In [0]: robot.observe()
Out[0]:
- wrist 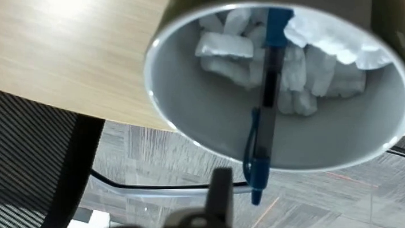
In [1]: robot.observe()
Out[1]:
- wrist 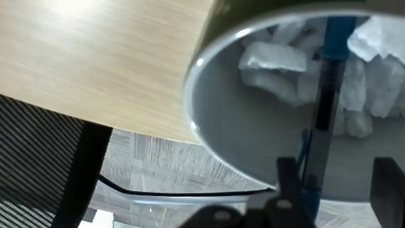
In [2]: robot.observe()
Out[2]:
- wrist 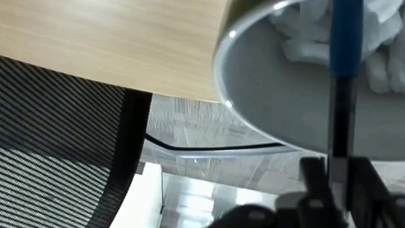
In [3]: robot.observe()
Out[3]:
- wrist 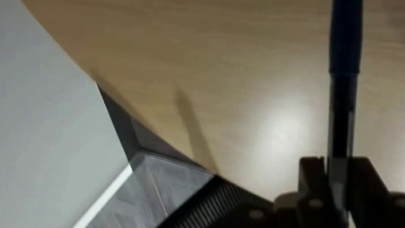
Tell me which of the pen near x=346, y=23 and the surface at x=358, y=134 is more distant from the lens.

surface at x=358, y=134

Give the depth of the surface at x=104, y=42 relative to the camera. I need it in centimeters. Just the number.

54.9

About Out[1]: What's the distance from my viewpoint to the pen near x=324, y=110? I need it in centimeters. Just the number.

18.0

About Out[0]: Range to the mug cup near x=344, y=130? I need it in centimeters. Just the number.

22.3

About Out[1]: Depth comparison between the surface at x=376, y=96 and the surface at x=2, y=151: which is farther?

surface at x=2, y=151

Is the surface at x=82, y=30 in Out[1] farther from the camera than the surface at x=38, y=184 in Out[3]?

No

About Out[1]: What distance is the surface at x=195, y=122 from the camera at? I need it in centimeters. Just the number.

17.0

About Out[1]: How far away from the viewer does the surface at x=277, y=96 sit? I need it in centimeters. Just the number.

20.0

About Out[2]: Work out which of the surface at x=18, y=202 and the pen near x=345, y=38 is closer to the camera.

pen near x=345, y=38

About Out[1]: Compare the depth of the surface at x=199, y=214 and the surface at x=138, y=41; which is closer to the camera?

surface at x=199, y=214

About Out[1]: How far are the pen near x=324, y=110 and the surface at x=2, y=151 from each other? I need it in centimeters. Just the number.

51.2

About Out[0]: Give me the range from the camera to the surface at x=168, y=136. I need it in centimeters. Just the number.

216.0

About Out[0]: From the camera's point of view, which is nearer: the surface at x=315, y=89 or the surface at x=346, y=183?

surface at x=315, y=89

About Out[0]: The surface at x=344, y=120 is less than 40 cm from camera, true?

Yes

